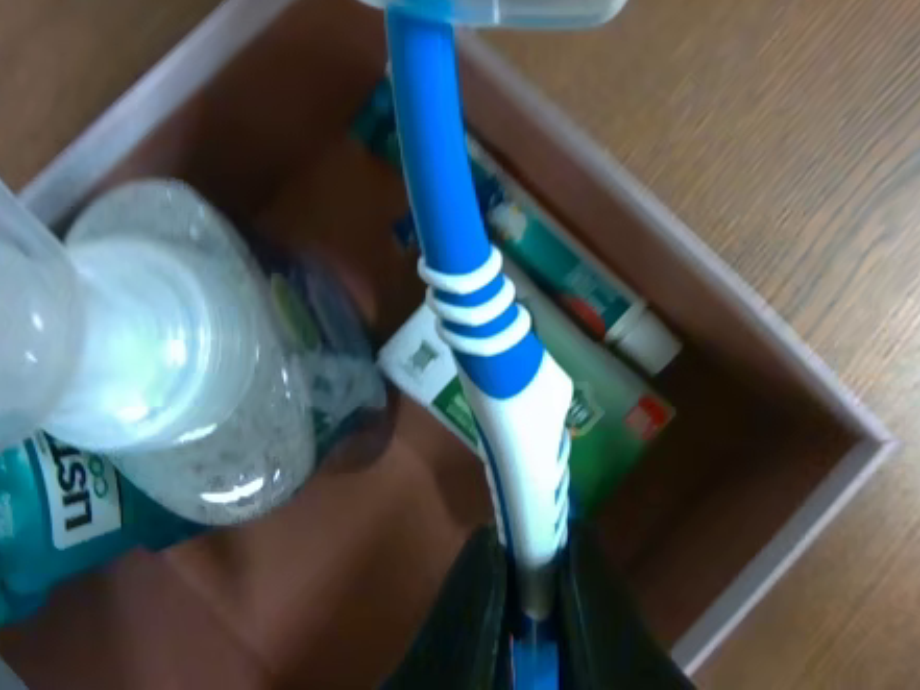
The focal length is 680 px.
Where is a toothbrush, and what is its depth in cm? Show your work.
Position in the image: (512, 378)
Edge pixels: (424, 19), (554, 581)
Size in the image = sqrt((554 - 424)^2 + (581 - 19)^2) = 577 px
Real size ≈ 6.6 cm
Distance = focal length * real size / size in the image = 680 * 6.6 / 577 = 7.8 cm
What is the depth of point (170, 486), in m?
0.148
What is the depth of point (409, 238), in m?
0.254
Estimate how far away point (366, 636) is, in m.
0.242
